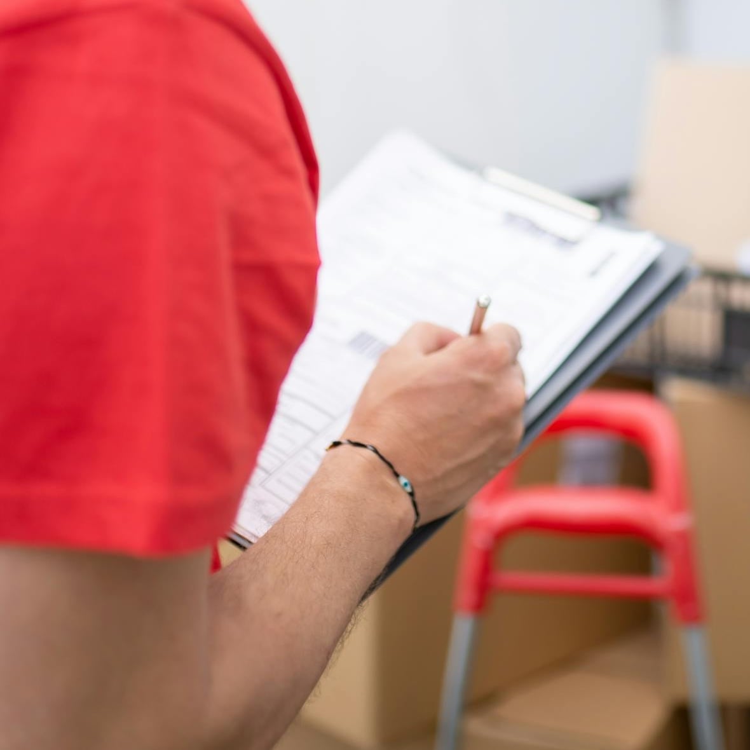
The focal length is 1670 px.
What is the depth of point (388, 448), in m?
0.940
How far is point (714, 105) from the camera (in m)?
1.884
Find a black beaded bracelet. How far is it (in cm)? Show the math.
Location: (393, 471)
Opposite edges: (353, 440), (419, 527)
Size in pixels = √((419 − 353)² + (527 − 440)²) = 109 px
Physical size ≈ 6.1 cm
Distance from the camera = focal length × physical size / size in pixels = 1670 × 6.1 / 109 = 93.5 cm
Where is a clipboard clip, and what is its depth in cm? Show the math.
Location: (548, 199)
Opposite edges: (484, 176), (588, 229)
Size in pixels = √((588 − 484)² + (229 − 176)²) = 117 px
Physical size ≈ 8.0 cm
Distance from the camera = focal length × physical size / size in pixels = 1670 × 8.0 / 117 = 114.2 cm
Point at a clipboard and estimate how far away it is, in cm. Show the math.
Location: (585, 353)
Opposite edges: (372, 586), (665, 243)
Size in pixels = √((665 − 372)² + (586 − 243)²) = 451 px
Physical size ≈ 28.1 cm
Distance from the camera = focal length × physical size / size in pixels = 1670 × 28.1 / 451 = 104.1 cm
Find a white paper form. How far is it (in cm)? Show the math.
Location: (436, 279)
Opposite edges: (234, 528), (560, 210)
Size in pixels = √((560 − 234)² + (528 − 210)²) = 455 px
Physical size ≈ 29.6 cm
Distance from the camera = focal length × physical size / size in pixels = 1670 × 29.6 / 455 = 108.6 cm
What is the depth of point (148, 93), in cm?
75.9
